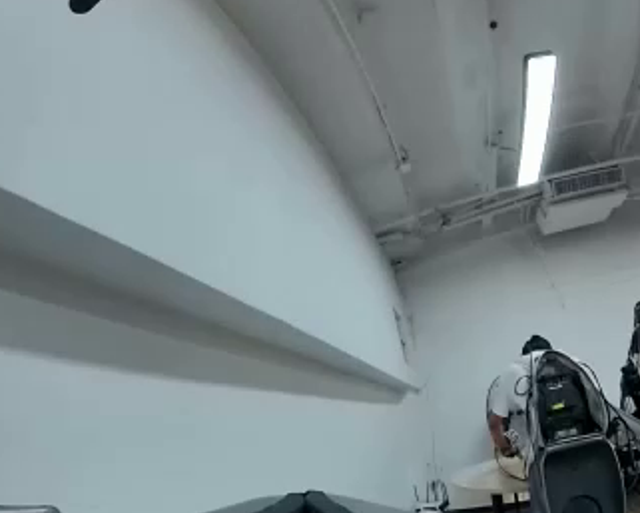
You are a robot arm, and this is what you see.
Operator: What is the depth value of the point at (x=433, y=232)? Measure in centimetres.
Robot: ~323.9 cm
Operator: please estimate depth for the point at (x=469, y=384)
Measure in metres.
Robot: ~2.809 m
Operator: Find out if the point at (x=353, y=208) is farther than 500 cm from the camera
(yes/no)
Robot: No
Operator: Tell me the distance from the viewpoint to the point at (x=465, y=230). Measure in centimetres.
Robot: ~342.1 cm
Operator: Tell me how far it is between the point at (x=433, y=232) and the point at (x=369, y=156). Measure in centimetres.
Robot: ~131.0 cm
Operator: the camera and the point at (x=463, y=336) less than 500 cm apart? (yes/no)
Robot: Yes
